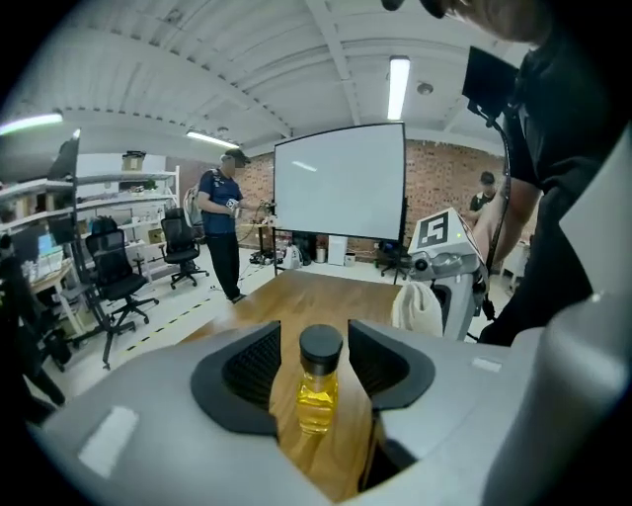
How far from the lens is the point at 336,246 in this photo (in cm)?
279.4

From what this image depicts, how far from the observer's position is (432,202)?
237.4 centimetres

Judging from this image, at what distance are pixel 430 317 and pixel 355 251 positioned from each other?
121.61 inches

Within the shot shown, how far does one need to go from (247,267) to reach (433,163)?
4086mm

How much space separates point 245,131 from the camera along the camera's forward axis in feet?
9.185

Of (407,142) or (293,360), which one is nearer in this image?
(293,360)

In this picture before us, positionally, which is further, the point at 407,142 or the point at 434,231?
the point at 407,142

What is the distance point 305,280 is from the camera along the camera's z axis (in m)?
0.636

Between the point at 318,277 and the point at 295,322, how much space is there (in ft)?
0.950

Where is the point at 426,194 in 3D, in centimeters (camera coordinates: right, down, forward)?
(210.6, -108.6, 237.8)

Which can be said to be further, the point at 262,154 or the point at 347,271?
the point at 262,154

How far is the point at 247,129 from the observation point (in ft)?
8.926

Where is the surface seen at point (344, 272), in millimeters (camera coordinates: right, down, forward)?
(505, 385, 2630)

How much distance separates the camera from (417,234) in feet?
0.726

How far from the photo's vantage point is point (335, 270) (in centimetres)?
269.1

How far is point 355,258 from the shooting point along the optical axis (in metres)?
2.843

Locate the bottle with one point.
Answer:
[319,380]

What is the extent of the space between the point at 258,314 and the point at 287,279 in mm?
242
